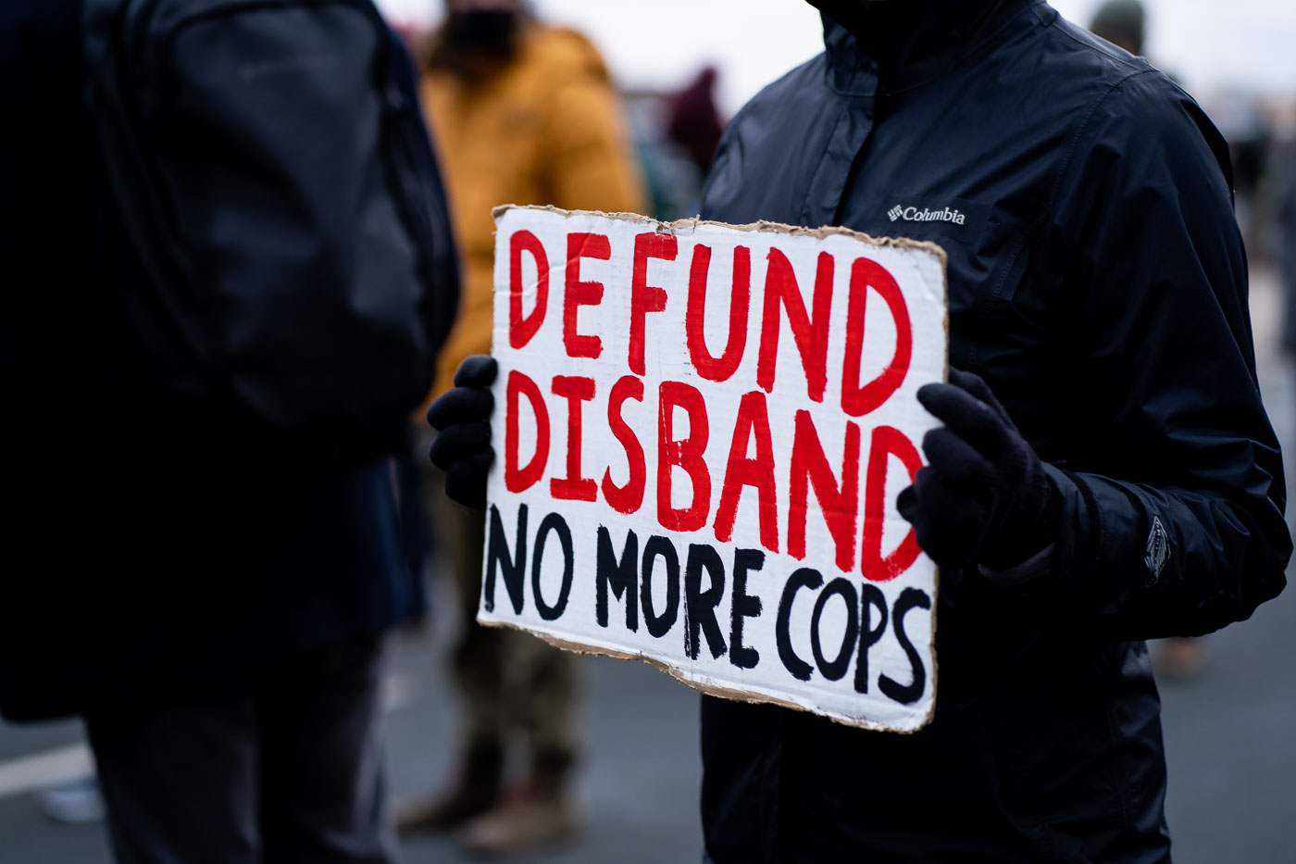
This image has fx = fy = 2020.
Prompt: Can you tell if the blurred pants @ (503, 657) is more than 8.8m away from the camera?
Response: No

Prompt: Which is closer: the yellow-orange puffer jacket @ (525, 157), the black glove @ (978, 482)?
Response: black glove

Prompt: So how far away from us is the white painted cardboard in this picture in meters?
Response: 2.01

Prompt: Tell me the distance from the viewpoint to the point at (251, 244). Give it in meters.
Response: 2.37

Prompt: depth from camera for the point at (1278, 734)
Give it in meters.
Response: 4.04

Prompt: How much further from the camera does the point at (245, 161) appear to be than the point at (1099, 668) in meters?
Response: 0.37

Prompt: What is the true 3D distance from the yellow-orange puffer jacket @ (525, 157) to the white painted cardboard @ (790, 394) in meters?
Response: 1.54

